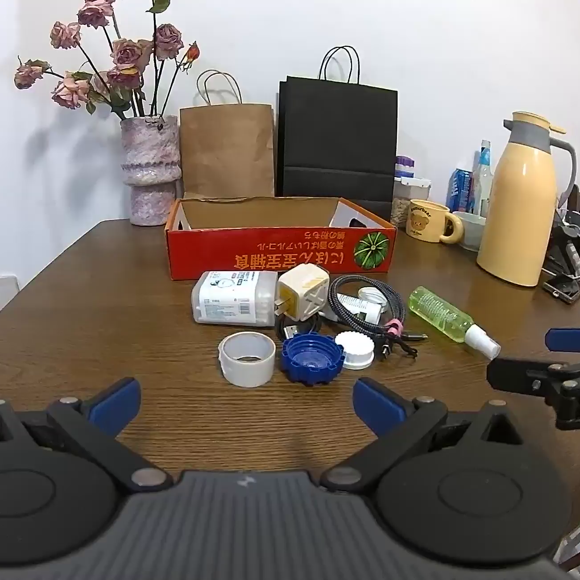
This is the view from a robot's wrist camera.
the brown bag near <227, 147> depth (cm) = 68
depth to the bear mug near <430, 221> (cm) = 63
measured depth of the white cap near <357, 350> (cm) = 28
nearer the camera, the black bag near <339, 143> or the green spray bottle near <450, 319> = green spray bottle
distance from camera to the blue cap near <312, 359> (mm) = 283
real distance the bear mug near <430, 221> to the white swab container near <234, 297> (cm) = 53
